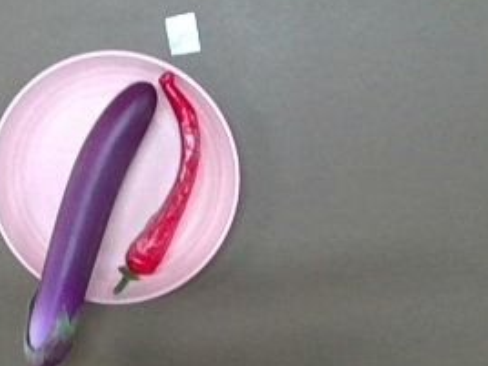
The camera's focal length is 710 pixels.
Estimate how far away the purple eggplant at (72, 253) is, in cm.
55.1
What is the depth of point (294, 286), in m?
0.571
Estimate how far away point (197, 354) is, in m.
0.581
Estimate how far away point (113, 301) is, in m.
0.560
